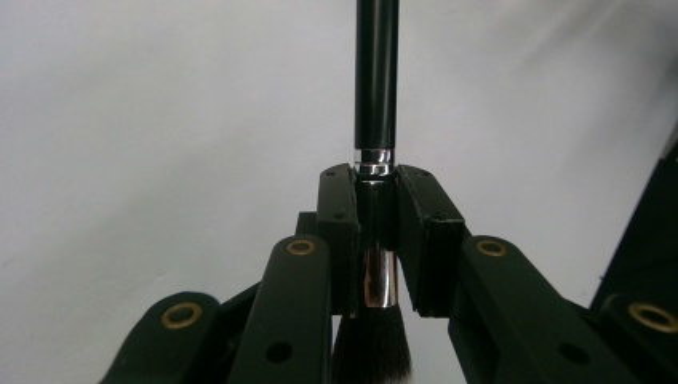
<question>Locate the black brush with one point.</question>
<answer><376, 96></answer>
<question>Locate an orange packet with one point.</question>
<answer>The camera can't see the orange packet from here.</answer>
